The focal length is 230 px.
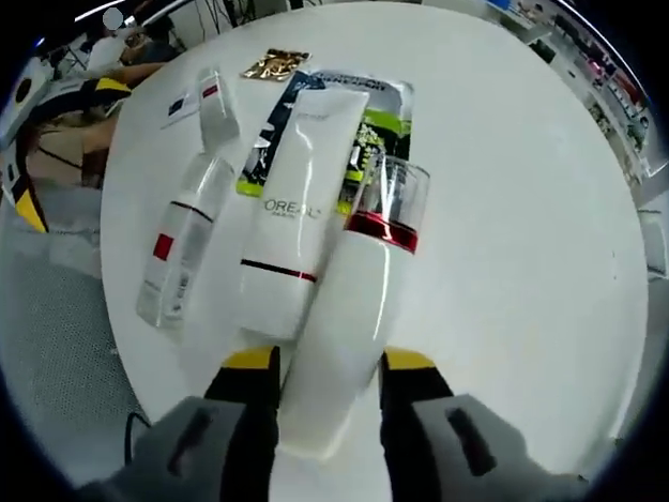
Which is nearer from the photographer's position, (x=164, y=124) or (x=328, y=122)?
(x=328, y=122)

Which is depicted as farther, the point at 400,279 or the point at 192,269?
the point at 192,269

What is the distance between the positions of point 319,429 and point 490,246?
16.0 cm

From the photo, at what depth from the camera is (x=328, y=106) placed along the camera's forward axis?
143 millimetres

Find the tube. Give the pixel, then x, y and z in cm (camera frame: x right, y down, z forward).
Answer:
(294, 223), at (-2.0, -1.4, 11.2)

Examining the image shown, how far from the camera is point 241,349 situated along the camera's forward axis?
12.5 cm

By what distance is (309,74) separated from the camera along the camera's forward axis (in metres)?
0.17

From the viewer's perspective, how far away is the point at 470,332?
0.12 meters

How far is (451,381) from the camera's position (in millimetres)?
118

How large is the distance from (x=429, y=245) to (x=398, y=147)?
0.08m

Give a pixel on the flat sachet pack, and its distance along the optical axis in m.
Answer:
(363, 128), 0.155 m

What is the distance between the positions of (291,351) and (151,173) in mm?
208

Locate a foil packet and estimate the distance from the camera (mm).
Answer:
[273, 65], 183 mm

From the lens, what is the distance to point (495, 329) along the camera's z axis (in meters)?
0.12

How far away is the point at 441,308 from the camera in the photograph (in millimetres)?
129

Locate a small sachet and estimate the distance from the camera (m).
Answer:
[180,106], 0.175 m

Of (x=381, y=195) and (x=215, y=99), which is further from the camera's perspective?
(x=215, y=99)

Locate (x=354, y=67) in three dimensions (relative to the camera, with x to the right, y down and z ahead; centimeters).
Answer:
(2.3, -19.4, 18.0)

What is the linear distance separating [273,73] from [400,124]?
150mm

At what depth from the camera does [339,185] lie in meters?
0.12

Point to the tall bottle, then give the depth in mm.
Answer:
(353, 315), 92 mm

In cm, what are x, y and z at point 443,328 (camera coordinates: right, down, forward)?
(7.0, 4.9, 12.6)
